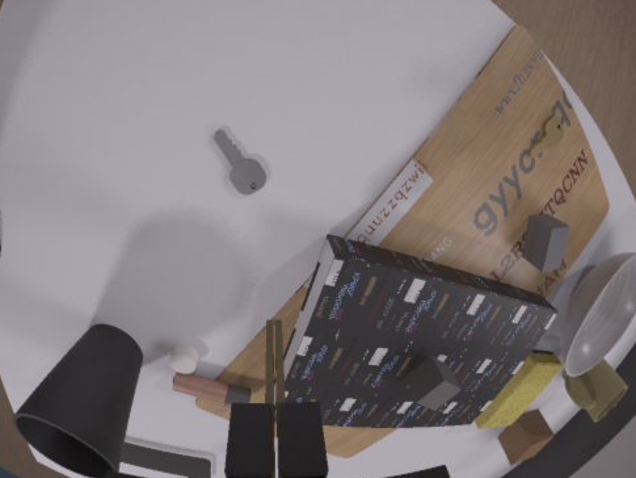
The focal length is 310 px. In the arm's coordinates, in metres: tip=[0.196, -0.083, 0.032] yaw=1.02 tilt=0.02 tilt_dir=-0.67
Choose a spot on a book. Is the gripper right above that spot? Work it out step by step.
Book: at (397, 331)
Spot straight below the gripper: (273, 271)
Gap right in the image ≈ 0.081 m
Gap up in the image ≈ -0.030 m
Image right, in the arm's axes = (cos(yaw), sin(yaw)) = (cos(1.02), sin(1.02)) = (0.523, 0.852)
Image up, in the arm's axes = (-sin(yaw), cos(yaw)) = (-0.852, 0.523)
Move = gap right · image right + gap up · image up = 0.081 · (0.523, 0.852) + (-0.030) · (-0.852, 0.523) = (0.068, 0.053) m
Target = tip + move = (0.196, -0.083) + (0.068, 0.053) = (0.264, -0.030) m
Length of the move = √(0.068² + 0.053²) = 0.086 m
Lined up (within 0.02 m)? 0.086 ≥ 0.02, so no
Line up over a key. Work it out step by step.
Key: at (240, 166)
Spot straight below the gripper: (273, 271)
Gap right in the image ≈ -0.018 m
Gap up in the image ≈ 0.070 m
Image right, in the arm's axes = (cos(yaw), sin(yaw)) = (cos(1.02), sin(1.02)) = (0.523, 0.852)
Image up, in the arm's axes = (-sin(yaw), cos(yaw)) = (-0.852, 0.523)
Move = gap right · image right + gap up · image up = -0.018 · (0.523, 0.852) + 0.070 · (-0.852, 0.523) = (-0.069, 0.021) m
Target = tip + move = (0.196, -0.083) + (-0.069, 0.021) = (0.127, -0.062) m
Length of the move = √((-0.069)² + 0.021²) = 0.072 m
Already lined up (within 0.02 m)? 0.072 ≥ 0.02, so no
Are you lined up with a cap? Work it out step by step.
Cap: at (184, 359)
Spot straight below the gripper: (273, 271)
Gap right in the image ≈ -0.071 m
Gap up in the image ≈ -0.070 m
Image right, in the arm's axes = (cos(yaw), sin(yaw)) = (cos(1.02), sin(1.02)) = (0.523, 0.852)
Image up, in the arm's axes = (-sin(yaw), cos(yaw)) = (-0.852, 0.523)
Move = gap right · image right + gap up · image up = -0.071 · (0.523, 0.852) + (-0.070) · (-0.852, 0.523) = (0.023, -0.097) m
Target = tip + move = (0.196, -0.083) + (0.023, -0.097) = (0.219, -0.180) m
Length of the move = √(0.023² + (-0.097)²) = 0.100 m
Lined up (within 0.02 m)? 0.100 ≥ 0.02, so no
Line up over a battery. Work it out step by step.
Battery: at (210, 389)
Spot straight below the gripper: (273, 271)
Gap right in the image ≈ -0.054 m
Gap up in the image ≈ -0.100 m
Image right, in the arm's axes = (cos(yaw), sin(yaw)) = (cos(1.02), sin(1.02)) = (0.523, 0.852)
Image up, in the arm's axes = (-sin(yaw), cos(yaw)) = (-0.852, 0.523)
Move = gap right · image right + gap up · image up = -0.054 · (0.523, 0.852) + (-0.100) · (-0.852, 0.523) = (0.057, -0.098) m
Target = tip + move = (0.196, -0.083) + (0.057, -0.098) = (0.253, -0.181) m
Length of the move = √(0.057² + (-0.098)²) = 0.113 m
Already lined up (within 0.02 m)? 0.113 ≥ 0.02, so no
